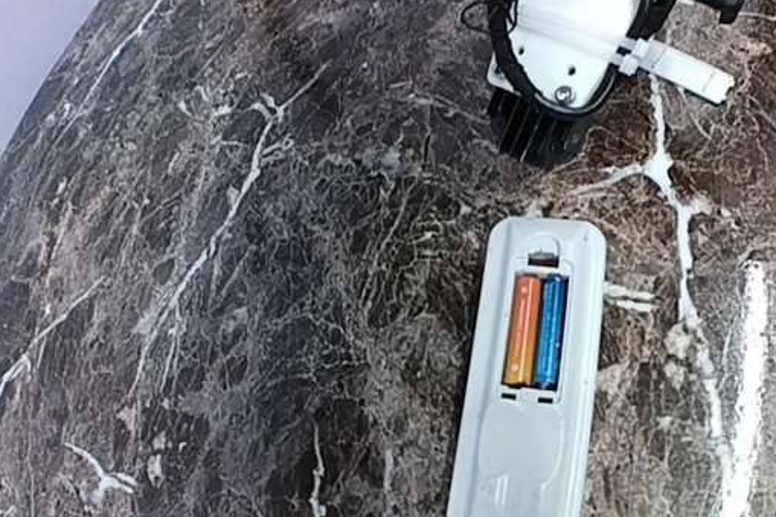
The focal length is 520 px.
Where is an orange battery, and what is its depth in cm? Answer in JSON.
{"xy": [520, 353], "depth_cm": 19.5}
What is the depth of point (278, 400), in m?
0.227
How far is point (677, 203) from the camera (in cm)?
22.2
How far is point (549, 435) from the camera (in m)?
0.181
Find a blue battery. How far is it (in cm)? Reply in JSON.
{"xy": [555, 285], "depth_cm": 20.1}
